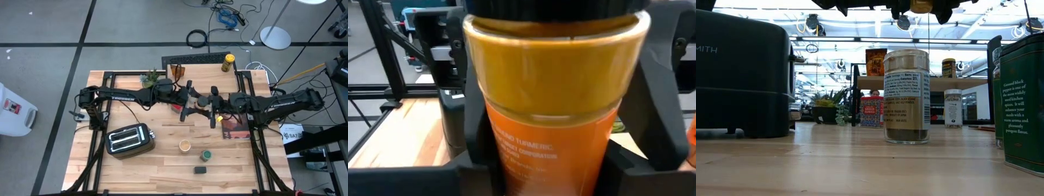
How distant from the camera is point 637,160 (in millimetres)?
63

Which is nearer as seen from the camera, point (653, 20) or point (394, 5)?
point (653, 20)

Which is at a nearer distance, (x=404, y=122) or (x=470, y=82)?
(x=470, y=82)

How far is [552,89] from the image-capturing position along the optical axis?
46 millimetres

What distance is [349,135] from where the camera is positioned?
1507 millimetres

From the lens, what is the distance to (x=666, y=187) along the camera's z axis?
0.140 feet

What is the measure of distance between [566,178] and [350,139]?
1.965 meters

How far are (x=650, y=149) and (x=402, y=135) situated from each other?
567mm

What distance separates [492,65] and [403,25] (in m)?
2.629

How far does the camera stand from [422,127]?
0.527 m

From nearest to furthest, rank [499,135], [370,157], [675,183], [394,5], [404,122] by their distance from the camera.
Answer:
[675,183], [499,135], [370,157], [404,122], [394,5]

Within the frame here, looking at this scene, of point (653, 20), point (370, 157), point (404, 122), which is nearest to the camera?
point (653, 20)

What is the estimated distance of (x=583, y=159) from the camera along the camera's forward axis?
6.0 centimetres

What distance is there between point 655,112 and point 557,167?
0.126ft

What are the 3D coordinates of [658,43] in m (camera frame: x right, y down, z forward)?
(0.060, -0.024, 0.080)

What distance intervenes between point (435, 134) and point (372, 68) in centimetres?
271.3

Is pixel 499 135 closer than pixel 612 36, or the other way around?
pixel 612 36

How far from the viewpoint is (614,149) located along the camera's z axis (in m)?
0.071

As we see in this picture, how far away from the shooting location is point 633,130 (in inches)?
3.02

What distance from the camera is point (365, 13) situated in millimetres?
493

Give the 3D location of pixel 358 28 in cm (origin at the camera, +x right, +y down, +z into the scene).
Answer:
(-342.3, -145.0, 395.6)

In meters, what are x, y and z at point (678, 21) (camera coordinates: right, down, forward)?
(0.076, -0.037, 0.090)

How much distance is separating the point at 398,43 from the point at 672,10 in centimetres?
64.0
